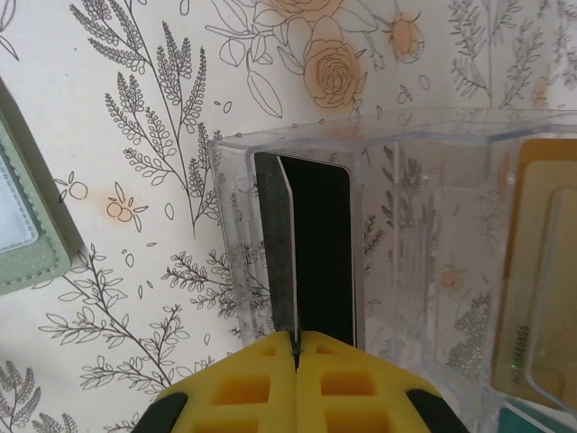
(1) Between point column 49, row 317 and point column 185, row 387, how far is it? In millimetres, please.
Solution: Roughly 92mm.
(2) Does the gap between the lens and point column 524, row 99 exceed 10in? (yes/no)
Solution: No
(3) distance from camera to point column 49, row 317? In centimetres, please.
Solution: That's 12.6cm.
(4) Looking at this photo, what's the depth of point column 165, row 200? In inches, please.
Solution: Maybe 5.2in.
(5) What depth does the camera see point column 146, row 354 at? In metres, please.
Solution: Its depth is about 0.146m.
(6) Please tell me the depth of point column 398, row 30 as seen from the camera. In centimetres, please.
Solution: Roughly 15.0cm from the viewpoint.
